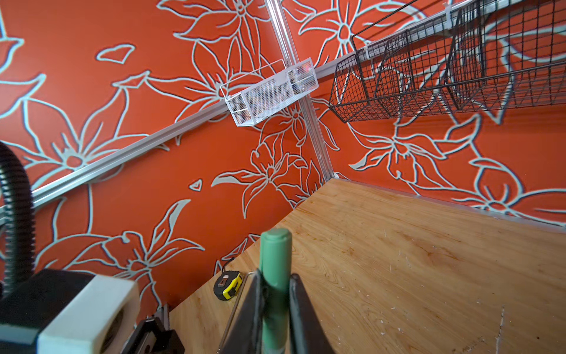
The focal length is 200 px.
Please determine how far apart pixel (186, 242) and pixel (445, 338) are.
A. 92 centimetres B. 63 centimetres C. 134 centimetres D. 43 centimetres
B
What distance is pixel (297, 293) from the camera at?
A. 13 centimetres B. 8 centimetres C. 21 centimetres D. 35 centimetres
B
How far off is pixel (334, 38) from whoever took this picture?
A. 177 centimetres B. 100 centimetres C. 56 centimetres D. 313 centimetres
C
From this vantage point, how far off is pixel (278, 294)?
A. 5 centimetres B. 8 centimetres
B
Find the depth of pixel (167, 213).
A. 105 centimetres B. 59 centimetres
B
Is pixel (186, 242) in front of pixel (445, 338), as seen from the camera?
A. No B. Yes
A
